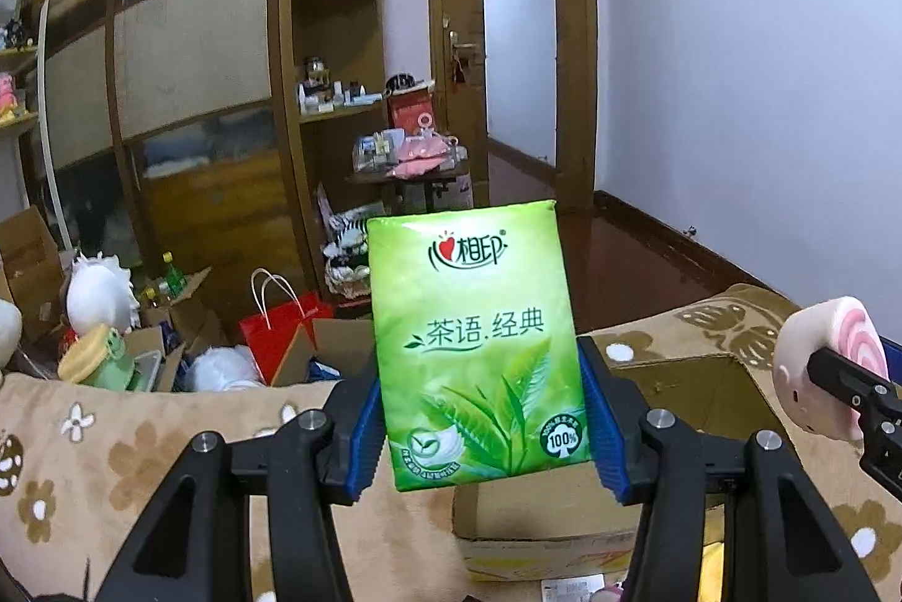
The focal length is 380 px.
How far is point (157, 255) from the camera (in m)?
1.095
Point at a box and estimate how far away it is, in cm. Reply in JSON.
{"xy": [509, 524], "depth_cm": 26.6}
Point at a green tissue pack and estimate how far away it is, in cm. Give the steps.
Pixel: (482, 395)
Endpoints: (377, 356), (574, 332)
Apparent size = √((574 − 377)² + (356 − 332)²) = 198 px
Real size ≈ 4.9 cm
Depth = focal length × real size ÷ apparent size = 380 × 4.9 ÷ 198 = 9.4 cm
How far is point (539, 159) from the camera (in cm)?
211.4
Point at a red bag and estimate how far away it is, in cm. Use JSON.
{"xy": [268, 333], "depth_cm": 75.6}
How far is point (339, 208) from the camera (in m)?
1.437
